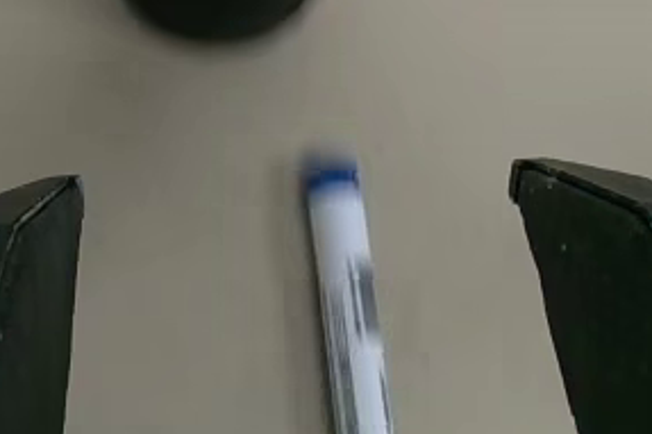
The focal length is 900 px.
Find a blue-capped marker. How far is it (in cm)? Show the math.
Position in the image: (355, 385)
Endpoints: (329, 404), (390, 396)
Span in pixels = sqrt((390 - 329)^2 + (404 - 396)^2) = 62 px
Real span ≈ 1.5 cm
Distance from the camera = focal length * real span / span in pixels = 900 * 1.5 / 62 = 21.8 cm
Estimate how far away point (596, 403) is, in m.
0.086
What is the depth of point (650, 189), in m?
0.087
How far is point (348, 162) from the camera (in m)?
0.241
